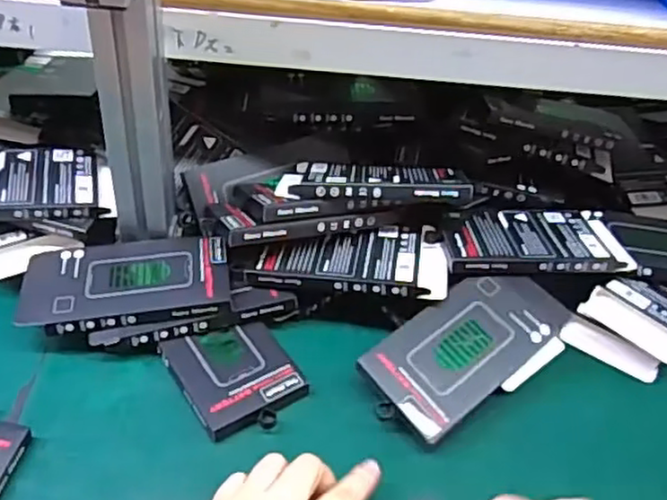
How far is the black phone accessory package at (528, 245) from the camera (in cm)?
57.2
